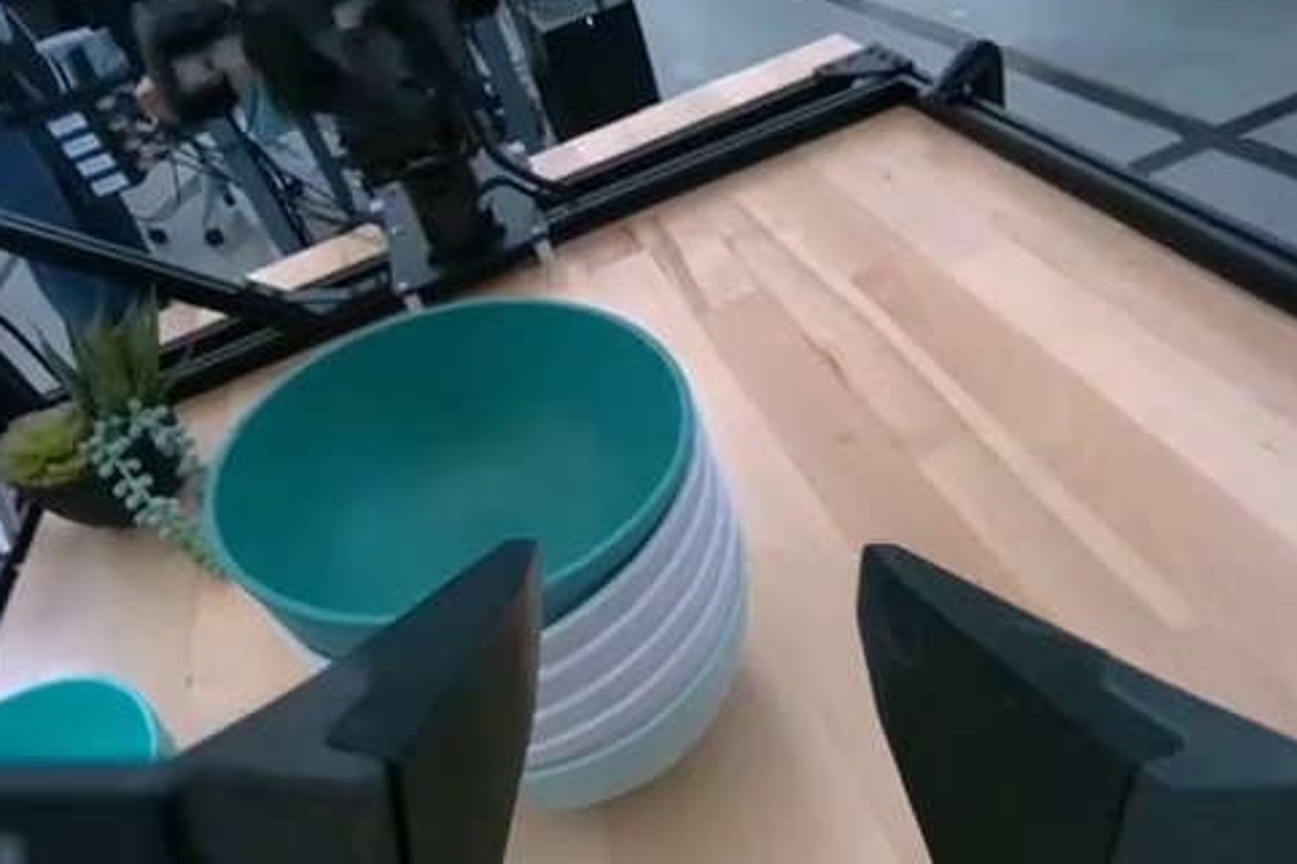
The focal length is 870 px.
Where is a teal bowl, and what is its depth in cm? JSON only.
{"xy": [79, 717], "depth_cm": 36.2}
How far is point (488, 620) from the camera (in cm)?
8.0
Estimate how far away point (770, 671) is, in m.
0.351
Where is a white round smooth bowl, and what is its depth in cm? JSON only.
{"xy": [636, 674], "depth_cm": 24.2}
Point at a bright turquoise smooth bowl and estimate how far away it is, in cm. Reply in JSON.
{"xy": [480, 426], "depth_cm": 32.3}
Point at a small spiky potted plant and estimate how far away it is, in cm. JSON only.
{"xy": [90, 456], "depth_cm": 52.8}
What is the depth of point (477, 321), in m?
0.314
